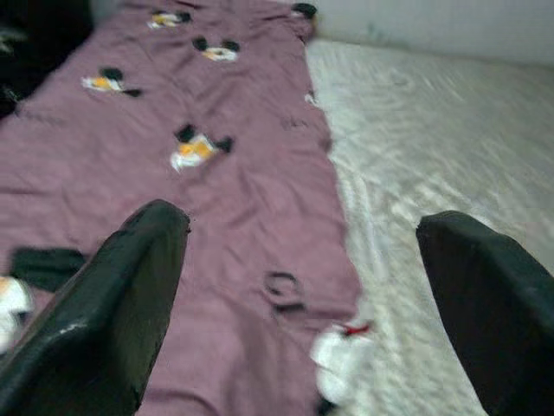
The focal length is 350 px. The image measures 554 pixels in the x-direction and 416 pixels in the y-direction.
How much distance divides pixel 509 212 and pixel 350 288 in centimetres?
40.3

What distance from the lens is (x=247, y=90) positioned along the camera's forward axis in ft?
2.697

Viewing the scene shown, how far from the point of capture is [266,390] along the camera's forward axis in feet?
0.991

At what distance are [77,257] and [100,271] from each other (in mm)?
436

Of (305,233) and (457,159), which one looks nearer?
(305,233)

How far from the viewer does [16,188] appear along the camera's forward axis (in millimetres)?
524

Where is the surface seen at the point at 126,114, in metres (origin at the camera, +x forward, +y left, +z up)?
(0.703, 0.302, 0.180)

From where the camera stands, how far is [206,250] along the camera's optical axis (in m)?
0.460

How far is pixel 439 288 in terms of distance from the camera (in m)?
0.092

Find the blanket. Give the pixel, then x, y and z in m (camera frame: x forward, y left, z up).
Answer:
(172, 172), at (0.591, 0.176, 0.053)

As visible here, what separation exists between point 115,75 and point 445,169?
29.72 inches

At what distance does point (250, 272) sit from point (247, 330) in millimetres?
131

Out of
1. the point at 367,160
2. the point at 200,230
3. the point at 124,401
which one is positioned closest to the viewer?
the point at 124,401

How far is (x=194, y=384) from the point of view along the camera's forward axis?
0.875ft

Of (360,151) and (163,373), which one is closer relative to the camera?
(163,373)

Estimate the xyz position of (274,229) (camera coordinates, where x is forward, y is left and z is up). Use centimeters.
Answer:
(50.1, 0.4, -3.5)

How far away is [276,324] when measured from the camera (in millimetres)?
387

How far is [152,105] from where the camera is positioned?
736 mm
